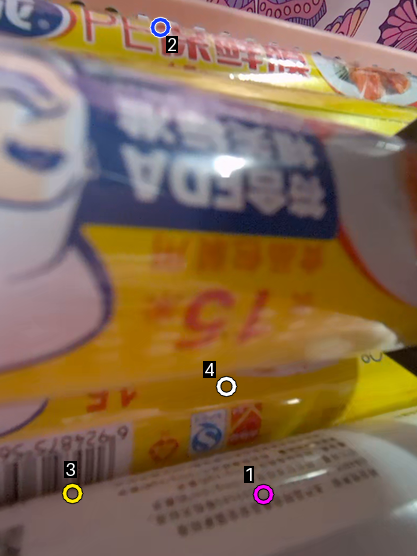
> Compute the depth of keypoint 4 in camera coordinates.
Around 87 millimeters.
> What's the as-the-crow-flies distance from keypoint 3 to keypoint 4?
Close to 36 millimeters.
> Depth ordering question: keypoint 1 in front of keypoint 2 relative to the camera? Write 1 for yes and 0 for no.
1
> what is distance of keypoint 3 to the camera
Around 73 millimeters.
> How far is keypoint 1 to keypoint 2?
138 millimeters or so.
